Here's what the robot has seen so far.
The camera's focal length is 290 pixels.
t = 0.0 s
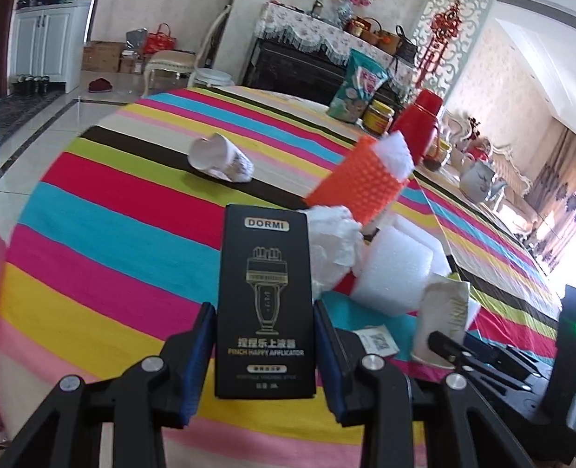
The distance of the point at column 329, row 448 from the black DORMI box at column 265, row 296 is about 14.0 centimetres.
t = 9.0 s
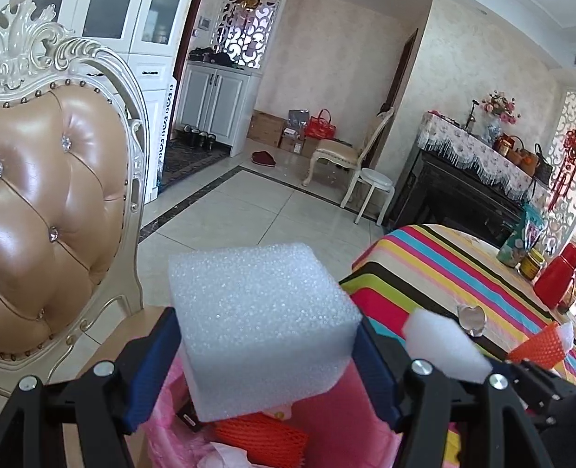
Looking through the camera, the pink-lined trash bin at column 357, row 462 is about 21.3 centimetres away.
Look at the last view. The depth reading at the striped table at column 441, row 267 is 62.2 centimetres.
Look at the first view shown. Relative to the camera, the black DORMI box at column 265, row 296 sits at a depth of 11.4 centimetres.
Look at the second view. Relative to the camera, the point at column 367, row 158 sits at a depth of 317.6 centimetres.
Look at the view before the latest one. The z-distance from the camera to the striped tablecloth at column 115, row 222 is 23.7 centimetres.
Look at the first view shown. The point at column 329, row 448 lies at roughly 16.0 centimetres from the camera.
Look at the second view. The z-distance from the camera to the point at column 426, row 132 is 217.2 centimetres.
